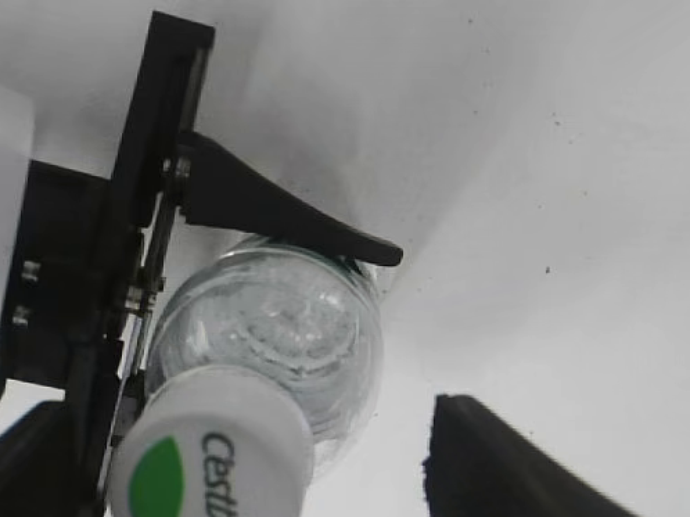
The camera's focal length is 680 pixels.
> vertical offset, wrist-cam image, gripper line to the bottle
Up 1.2 centimeters
> the depth at the bottle?
12.0 centimeters
> What lateral correction lines the TCP up with the white cap?
Left 0.7 centimeters
> Distance between end-effector fingertips and the green label?
2.2 centimeters
